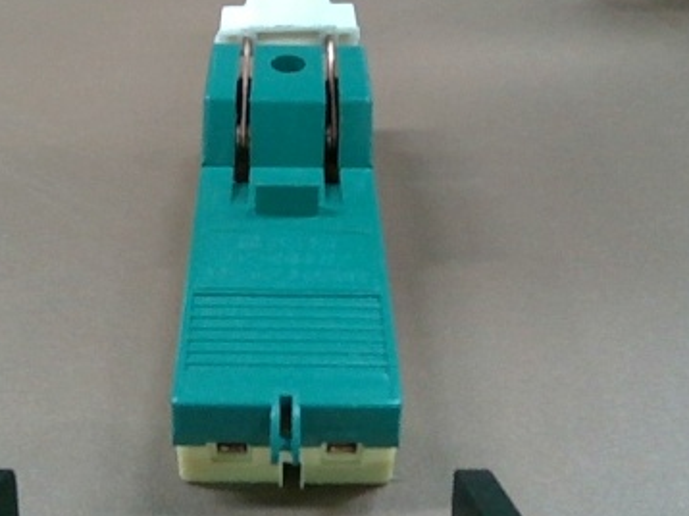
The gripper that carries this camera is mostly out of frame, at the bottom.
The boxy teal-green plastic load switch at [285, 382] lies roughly 4.3 cm from the fingertips.
